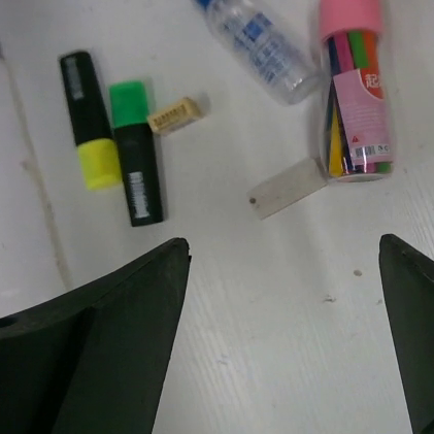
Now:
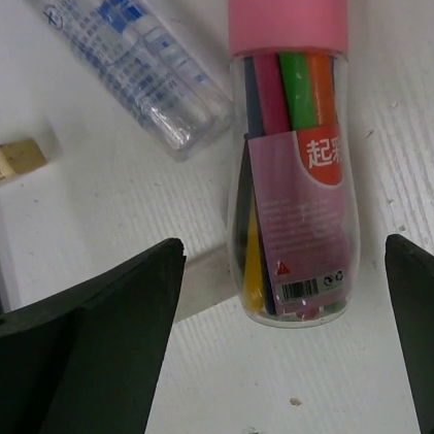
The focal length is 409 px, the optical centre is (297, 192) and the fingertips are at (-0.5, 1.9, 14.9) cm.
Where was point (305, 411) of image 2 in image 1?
[364, 282]
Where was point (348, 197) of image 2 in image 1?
[388, 109]
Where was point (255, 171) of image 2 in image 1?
[337, 90]
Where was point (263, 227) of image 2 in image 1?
[343, 117]
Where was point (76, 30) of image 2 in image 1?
[238, 32]
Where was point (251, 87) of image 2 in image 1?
[332, 51]
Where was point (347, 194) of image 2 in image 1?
[388, 107]
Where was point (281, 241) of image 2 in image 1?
[353, 124]
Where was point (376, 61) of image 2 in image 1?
[397, 50]
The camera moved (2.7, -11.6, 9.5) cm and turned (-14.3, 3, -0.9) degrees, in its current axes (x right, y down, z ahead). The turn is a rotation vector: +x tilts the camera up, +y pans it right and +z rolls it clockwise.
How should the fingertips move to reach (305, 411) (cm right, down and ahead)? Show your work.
Match in image 1: (364, 282)
Lens distortion: small
With the camera's turn undone = (364, 282) rotated by (14.3, -3, 0.9) degrees = (340, 179)
Shift in y = 179 − 411 = -232 px
Pixels from centre = 179 − 192 = -13 px
Depth = (focal length × move down − pixels from centre × move ahead) / shift = (409 × (-11.6) − (-13) × 9.5) / (-232) = (-4744.4 − (-123.5)) / (-232) = -4620.9 / (-232) = 19.9 cm
Right of the camera = (x − centre x) × depth / focal length = (305 − 297) × 19.9 / 409 = 0.4 cm
Down from the camera = (y − centre y) × depth / focal length = (411 − 192) × 19.9 / 409 = 10.7 cm
Offset = (right, down, depth) − fingertips = (0.4, 10.7, 19.9) − (-0.5, 1.9, 14.9) = (0.9, 8.8, 5.0) cm
If I closed now, would that point be between the fingertips? no
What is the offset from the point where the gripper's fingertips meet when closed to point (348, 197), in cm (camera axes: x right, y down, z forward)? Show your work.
Match in image 1: (388, 109)
Lens distortion: small
With the camera's turn undone = (388, 109) rotated by (14.3, -3, 0.9) degrees = (375, -2)
Shift in y = -2 − 197 = -199 px
Pixels from centre = -2 − 192 = -194 px
Depth = (focal length × move down − pixels from centre × move ahead) / shift = (409 × (-11.6) − (-194) × 9.5) / (-199) = (-4744.4 − (-1843)) / (-199) = -2901.4 / (-199) = 14.6 cm
Right of the camera = (x − centre x) × depth / focal length = (348 − 297) × 14.6 / 409 = 1.8 cm
Down from the camera = (y − centre y) × depth / focal length = (197 − 192) × 14.6 / 409 = 0.2 cm
Offset = (right, down, depth) − fingertips = (1.8, 0.2, 14.6) − (-0.5, 1.9, 14.9) = (2.3, -1.7, -0.3) cm
If I closed now, would that point be between the fingertips? maybe
